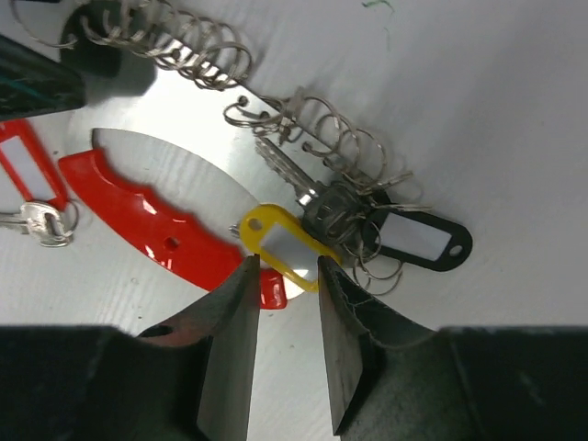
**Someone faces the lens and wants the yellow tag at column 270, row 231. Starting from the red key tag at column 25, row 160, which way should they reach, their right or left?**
left

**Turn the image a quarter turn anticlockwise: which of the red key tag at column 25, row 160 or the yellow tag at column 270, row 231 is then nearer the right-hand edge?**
the yellow tag

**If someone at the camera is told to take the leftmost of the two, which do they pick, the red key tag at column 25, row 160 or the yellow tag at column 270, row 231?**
the red key tag

